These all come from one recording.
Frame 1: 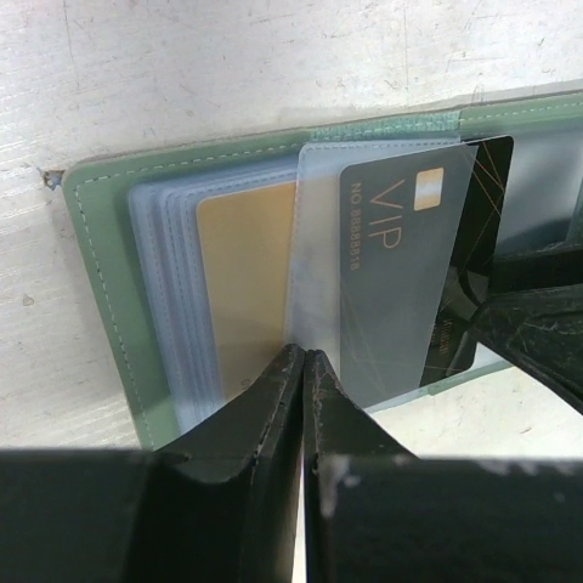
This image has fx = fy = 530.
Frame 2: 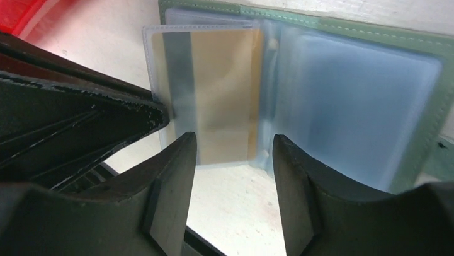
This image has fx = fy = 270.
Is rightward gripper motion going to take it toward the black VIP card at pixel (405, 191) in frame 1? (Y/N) Y
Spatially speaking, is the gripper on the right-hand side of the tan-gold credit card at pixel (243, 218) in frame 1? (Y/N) Y
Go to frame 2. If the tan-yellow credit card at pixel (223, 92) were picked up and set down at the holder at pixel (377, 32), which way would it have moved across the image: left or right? right
